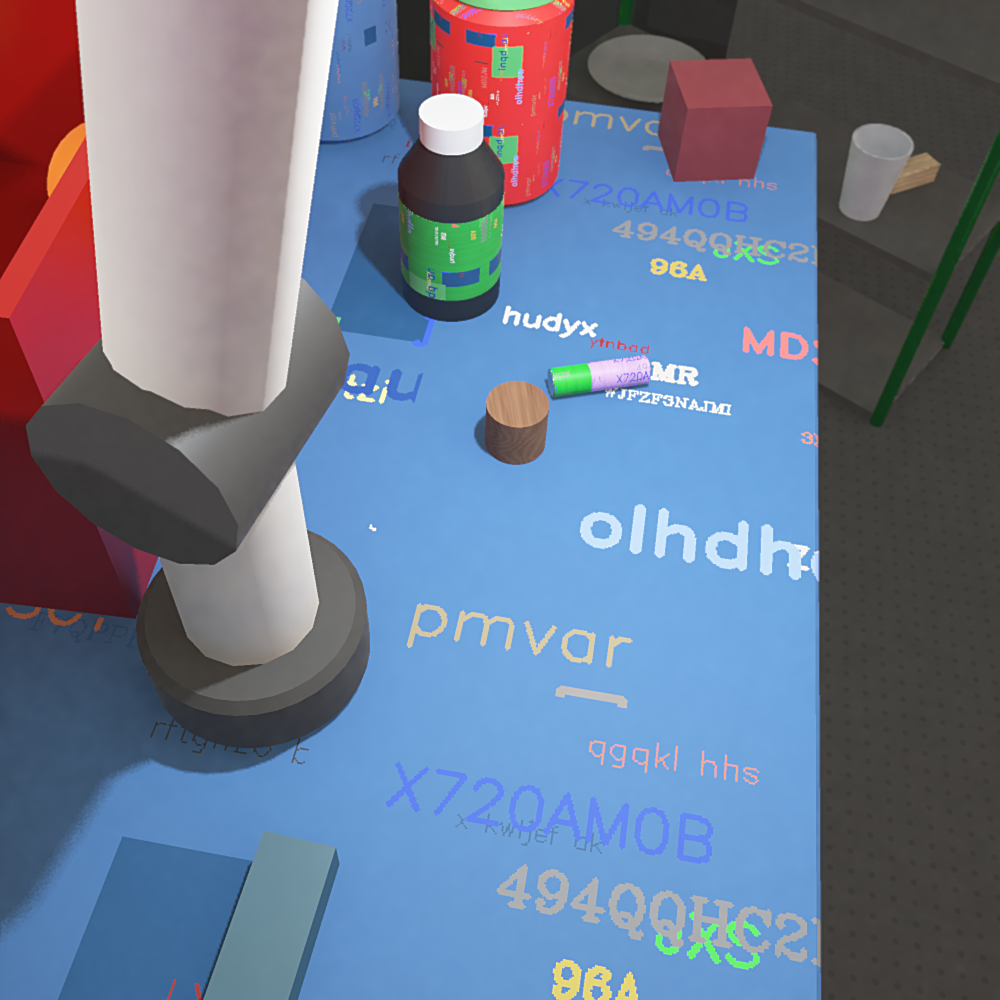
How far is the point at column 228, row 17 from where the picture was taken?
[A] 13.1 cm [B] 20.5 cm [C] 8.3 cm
[B] 20.5 cm
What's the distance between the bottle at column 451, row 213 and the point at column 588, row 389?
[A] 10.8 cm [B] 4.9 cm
[A] 10.8 cm
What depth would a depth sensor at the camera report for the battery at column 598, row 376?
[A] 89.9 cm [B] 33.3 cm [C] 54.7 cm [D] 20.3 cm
[C] 54.7 cm
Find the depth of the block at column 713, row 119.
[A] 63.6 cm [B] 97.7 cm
[A] 63.6 cm
